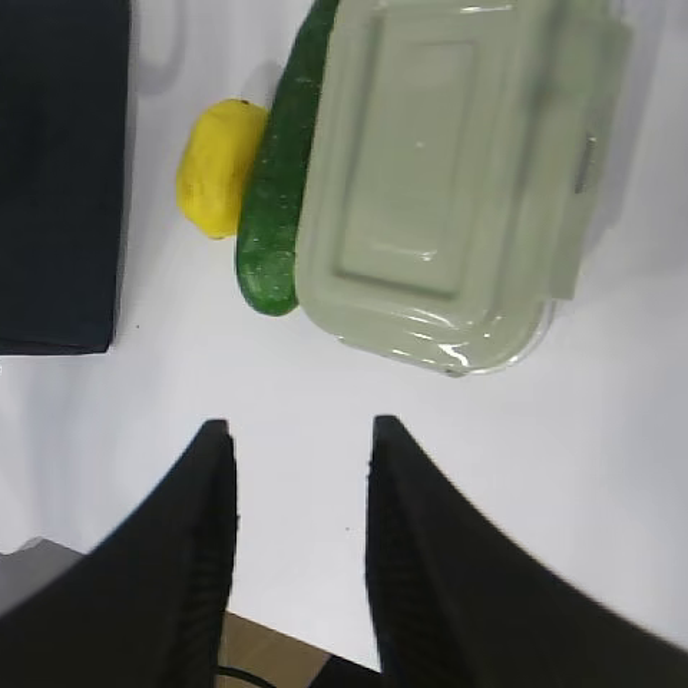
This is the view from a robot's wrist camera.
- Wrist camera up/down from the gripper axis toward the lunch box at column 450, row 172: up
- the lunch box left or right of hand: right
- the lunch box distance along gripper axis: 12.8 centimetres
